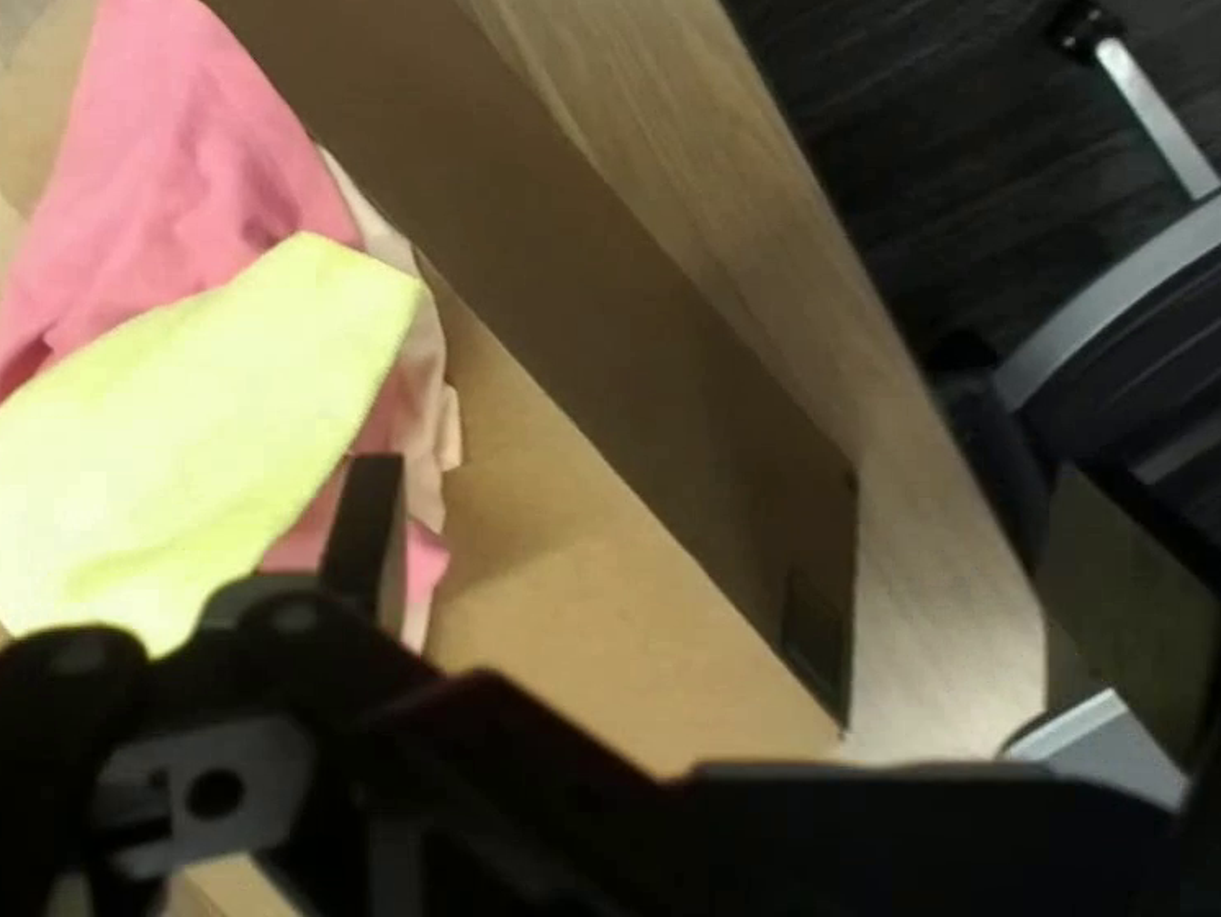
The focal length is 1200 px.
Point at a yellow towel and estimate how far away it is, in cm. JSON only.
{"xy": [161, 452], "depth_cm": 45.7}
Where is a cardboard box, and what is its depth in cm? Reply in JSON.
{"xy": [648, 488], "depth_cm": 51.1}
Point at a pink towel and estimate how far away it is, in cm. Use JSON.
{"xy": [190, 177], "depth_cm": 46.2}
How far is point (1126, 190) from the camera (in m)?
1.326
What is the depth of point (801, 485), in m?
0.656
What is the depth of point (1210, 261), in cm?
84.0
